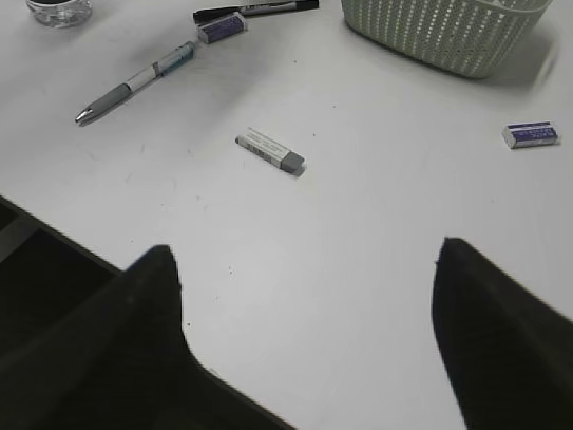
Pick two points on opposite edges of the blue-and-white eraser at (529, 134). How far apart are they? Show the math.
Actual size ≈ 4.6 cm
Opposite edges: (504, 137), (556, 132)
Size in the image = √((556 - 504)² + (137 - 132)²) = 52 px
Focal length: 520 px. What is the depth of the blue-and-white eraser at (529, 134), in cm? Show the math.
Distance from the camera = focal length · actual size / size in the image = 520 · 4.6 / 52 = 46.0 cm
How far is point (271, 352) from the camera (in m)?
0.330
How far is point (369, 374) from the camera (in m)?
0.327
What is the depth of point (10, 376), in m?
0.070
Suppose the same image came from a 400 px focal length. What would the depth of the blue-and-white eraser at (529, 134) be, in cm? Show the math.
Distance from the camera = focal length · actual size / size in the image = 400 · 4.6 / 52 = 35.4 cm
